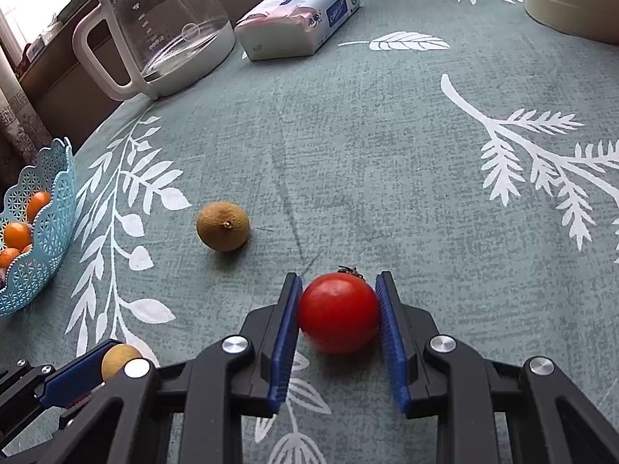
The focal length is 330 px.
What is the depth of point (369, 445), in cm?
9.2
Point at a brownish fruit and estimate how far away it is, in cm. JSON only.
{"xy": [223, 226], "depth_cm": 15.9}
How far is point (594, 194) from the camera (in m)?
0.122
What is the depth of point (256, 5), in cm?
50.1
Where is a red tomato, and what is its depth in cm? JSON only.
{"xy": [339, 312], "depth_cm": 10.4}
